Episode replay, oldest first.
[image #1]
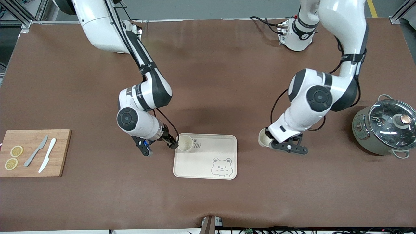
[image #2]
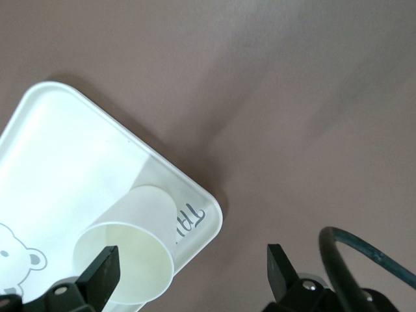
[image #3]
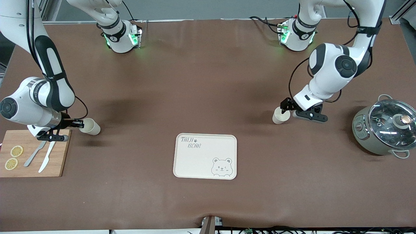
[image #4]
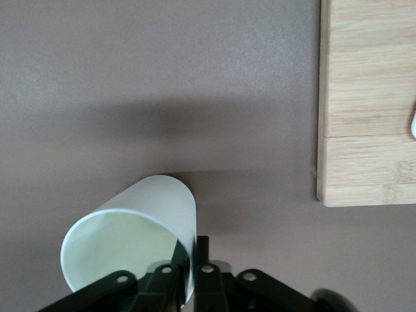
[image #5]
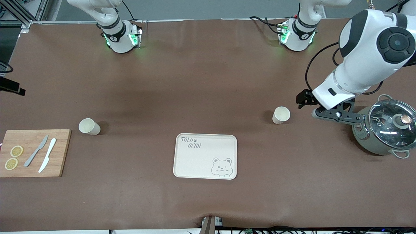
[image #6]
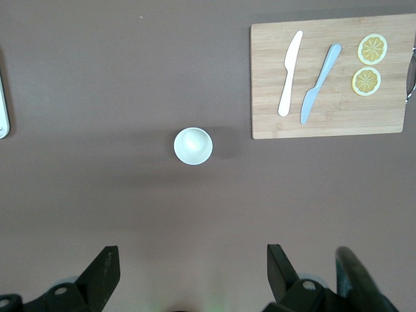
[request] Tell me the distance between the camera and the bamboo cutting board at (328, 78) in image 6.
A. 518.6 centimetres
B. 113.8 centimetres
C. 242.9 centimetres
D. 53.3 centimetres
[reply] D
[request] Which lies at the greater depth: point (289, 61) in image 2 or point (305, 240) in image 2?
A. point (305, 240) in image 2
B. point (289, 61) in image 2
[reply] A
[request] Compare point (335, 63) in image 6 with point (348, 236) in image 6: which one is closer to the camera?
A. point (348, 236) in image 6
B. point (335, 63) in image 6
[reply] B
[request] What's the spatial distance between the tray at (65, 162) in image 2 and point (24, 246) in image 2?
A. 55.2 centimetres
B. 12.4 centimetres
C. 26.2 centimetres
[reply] B
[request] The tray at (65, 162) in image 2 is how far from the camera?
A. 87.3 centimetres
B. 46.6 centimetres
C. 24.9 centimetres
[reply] C
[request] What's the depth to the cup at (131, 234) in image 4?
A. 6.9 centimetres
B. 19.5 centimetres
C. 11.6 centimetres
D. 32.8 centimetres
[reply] B
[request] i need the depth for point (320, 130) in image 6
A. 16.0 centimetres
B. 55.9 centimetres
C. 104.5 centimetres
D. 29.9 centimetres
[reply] B
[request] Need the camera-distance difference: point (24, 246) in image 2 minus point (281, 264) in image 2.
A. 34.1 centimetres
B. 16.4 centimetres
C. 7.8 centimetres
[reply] B
